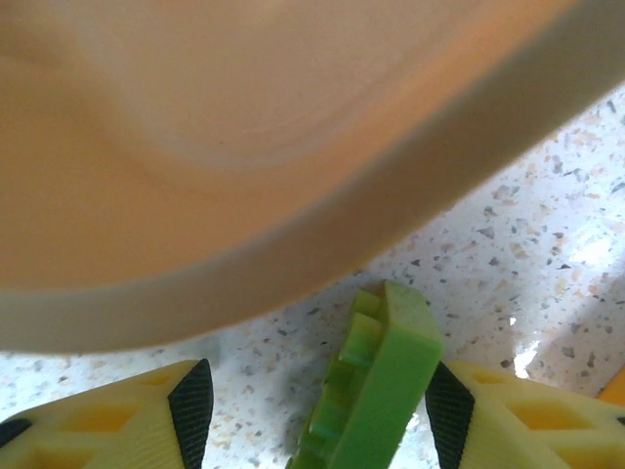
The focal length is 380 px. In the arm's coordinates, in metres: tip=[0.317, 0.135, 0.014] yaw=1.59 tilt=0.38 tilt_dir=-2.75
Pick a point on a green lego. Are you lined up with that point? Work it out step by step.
Green lego: pixel (376, 391)
Where the gripper would land: (319, 380)
Gap right in the picture ≈ 0.013 m
Gap up in the picture ≈ 0.009 m (measured parallel to the ground, though from here the point appears below the landing spot)
Picture right, in the arm's axes = (cos(yaw), sin(yaw)) = (cos(1.59), sin(1.59)) = (-0.019, 1.000)
Picture up, in the arm's axes = (-sin(yaw), cos(yaw)) = (-1.000, -0.019)
Move = gap right · picture right + gap up · picture up = 0.013 · (-0.019, 1.000) + 0.009 · (-1.000, -0.019) = (-0.009, 0.013) m
New position = tip + move = (0.317, 0.135) + (-0.009, 0.013) = (0.308, 0.148) m
Distance to move = √((-0.009)² + 0.013²) = 0.016 m
Lined up (within 0.02 m)? 0.016 < 0.02, so yes
